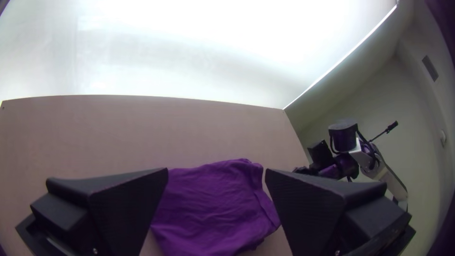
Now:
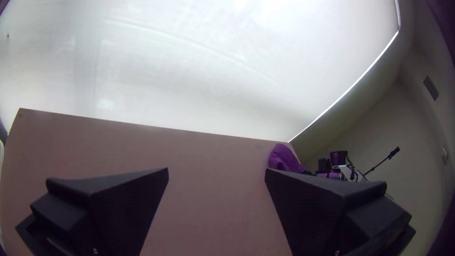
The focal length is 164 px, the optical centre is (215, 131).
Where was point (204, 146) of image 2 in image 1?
[190, 112]
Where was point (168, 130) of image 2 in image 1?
[151, 98]
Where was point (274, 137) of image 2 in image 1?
[268, 103]
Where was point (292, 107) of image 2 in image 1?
[285, 71]
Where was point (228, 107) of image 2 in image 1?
[215, 71]
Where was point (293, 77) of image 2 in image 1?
[284, 39]
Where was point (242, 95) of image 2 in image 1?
[230, 57]
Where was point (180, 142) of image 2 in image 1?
[164, 109]
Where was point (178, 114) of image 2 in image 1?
[163, 82]
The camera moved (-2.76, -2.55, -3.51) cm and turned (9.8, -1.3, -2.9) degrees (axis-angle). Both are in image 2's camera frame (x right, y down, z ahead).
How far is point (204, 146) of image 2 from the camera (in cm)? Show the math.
Same point in image 1: (190, 112)
Lens distortion: small
Without the rotation = (190, 112) rotated by (-9.8, 1.3, 2.9) degrees = (194, 139)
Disparity in x = 194 - 204 = -10 px
Pixels from centre = 194 - 215 = -21 px
Depth = (focal length * move right - pixels from centre * move ahead) / disparity = (164 * (-2.76) - (-21) * (-3.51)) / (-10) = (-452.64 - 73.71) / (-10) = -526.35 / (-10) = 52.6 cm
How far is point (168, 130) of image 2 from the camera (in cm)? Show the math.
Same point in image 1: (151, 98)
Lens distortion: too large to triangulate
Depth ~ 48.3 cm
